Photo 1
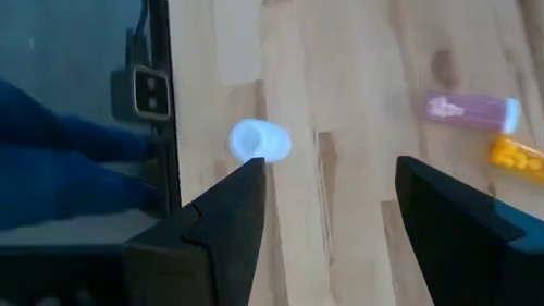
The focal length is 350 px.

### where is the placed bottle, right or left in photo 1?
Right.

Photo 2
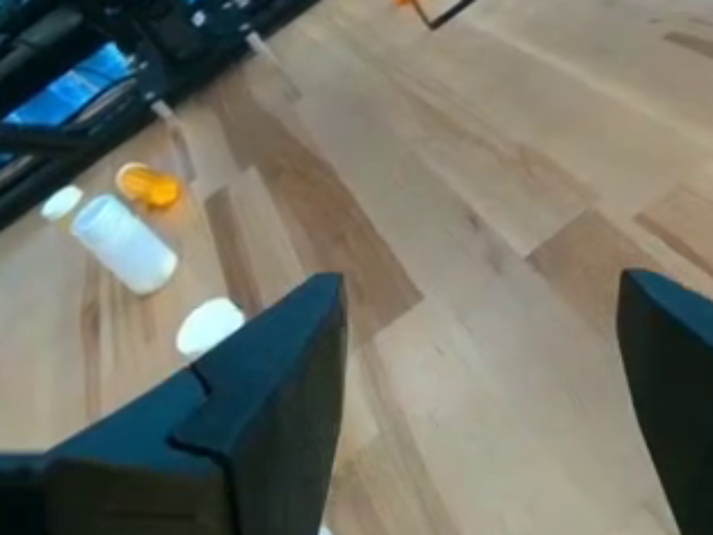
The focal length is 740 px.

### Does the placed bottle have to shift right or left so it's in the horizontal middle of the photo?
Right.

